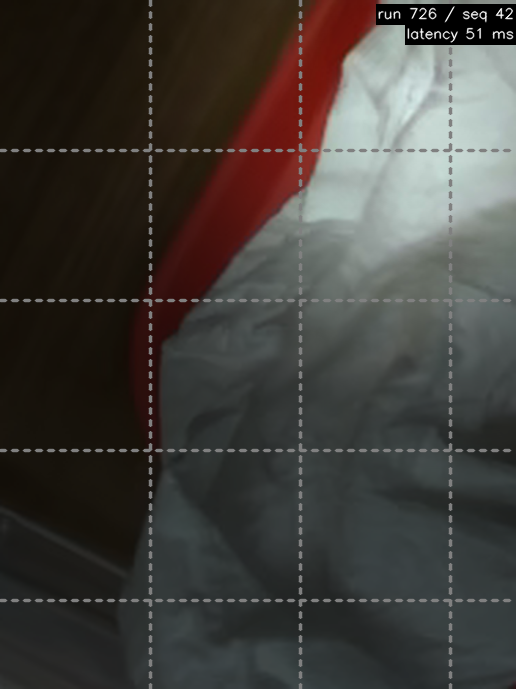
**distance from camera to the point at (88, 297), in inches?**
10.2

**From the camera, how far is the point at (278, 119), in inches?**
10.0

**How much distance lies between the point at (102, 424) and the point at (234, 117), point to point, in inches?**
3.8

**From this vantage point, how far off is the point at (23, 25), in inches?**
10.6

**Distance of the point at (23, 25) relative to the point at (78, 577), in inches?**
6.4

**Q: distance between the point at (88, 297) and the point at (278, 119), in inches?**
2.9

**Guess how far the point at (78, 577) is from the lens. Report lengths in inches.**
9.7

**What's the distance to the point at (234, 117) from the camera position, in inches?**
10.3

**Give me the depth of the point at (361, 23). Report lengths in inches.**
10.1

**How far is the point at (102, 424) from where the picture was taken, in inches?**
10.0

